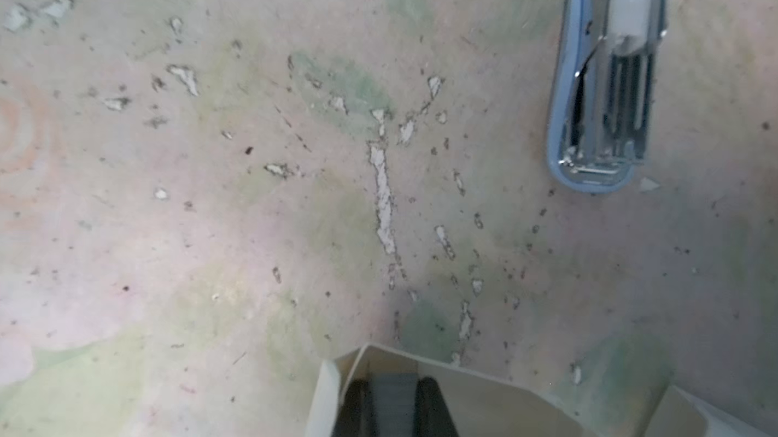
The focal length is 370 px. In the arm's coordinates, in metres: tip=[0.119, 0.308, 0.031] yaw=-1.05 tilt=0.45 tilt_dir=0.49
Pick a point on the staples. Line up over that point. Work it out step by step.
Staples: at (395, 435)
Where the gripper would land: (385, 398)
Gap right in the image ≈ 0.002 m
Gap up in the image ≈ -0.001 m
Image right, in the arm's axes = (cos(yaw), sin(yaw)) = (cos(-1.05), sin(-1.05)) = (0.498, -0.867)
Image up, in the arm's axes = (-sin(yaw), cos(yaw)) = (0.867, 0.498)
Move = gap right × image right + gap up × image up = 0.002 × (0.498, -0.867) + (-0.001) × (0.867, 0.498) = (0.000, -0.002) m
New position = tip + move = (0.119, 0.308) + (0.000, -0.002) = (0.119, 0.306) m
Length of the move = √(0.000² + (-0.002)²) = 0.002 m
Lined up to begin with (within 0.02 m)? 0.002 < 0.02, so yes
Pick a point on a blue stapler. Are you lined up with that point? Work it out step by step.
Blue stapler: at (605, 82)
Where the gripper would land: (385, 398)
Gap right in the image ≈ 0.065 m
Gap up in the image ≈ 0.078 m
Image right, in the arm's axes = (cos(yaw), sin(yaw)) = (cos(-1.05), sin(-1.05)) = (0.498, -0.867)
Image up, in the arm's axes = (-sin(yaw), cos(yaw)) = (0.867, 0.498)
Move = gap right × image right + gap up × image up = 0.065 × (0.498, -0.867) + 0.078 × (0.867, 0.498) = (0.100, -0.018) m
New position = tip + move = (0.119, 0.308) + (0.100, -0.018) = (0.219, 0.290) m
Length of the move = √(0.100² + (-0.018)²) = 0.102 m
Lined up (within 0.02 m)? 0.102 ≥ 0.02, so no
